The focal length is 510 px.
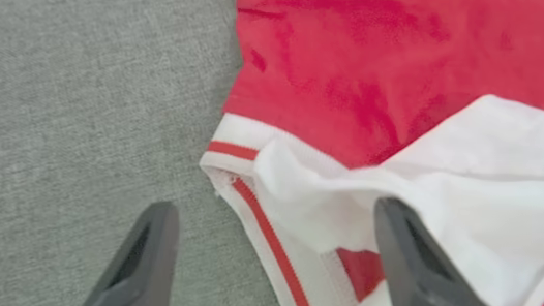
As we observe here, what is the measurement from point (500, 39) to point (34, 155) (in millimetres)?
176

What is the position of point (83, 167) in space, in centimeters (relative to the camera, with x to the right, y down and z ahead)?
(-6.7, 0.5, 18.3)

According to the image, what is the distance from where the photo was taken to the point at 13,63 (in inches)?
7.76

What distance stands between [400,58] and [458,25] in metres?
0.027

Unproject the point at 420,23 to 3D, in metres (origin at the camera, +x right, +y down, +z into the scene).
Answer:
(0.055, -0.049, 0.186)

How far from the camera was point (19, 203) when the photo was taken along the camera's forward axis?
0.180 m

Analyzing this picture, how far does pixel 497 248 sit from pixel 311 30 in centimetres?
9.8

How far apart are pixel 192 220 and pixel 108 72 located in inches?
2.64

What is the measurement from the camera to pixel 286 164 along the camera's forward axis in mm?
150

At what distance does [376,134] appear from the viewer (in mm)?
179

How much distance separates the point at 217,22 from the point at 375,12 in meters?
0.062

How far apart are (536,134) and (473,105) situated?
0.077ft

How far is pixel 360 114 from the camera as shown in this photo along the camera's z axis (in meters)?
0.180

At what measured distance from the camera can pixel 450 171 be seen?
0.169m

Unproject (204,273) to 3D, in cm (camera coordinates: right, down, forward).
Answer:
(-2.2, 3.9, 17.1)

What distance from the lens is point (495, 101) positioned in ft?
0.582

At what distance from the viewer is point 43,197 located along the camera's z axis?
180 mm

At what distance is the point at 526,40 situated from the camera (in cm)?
18.8
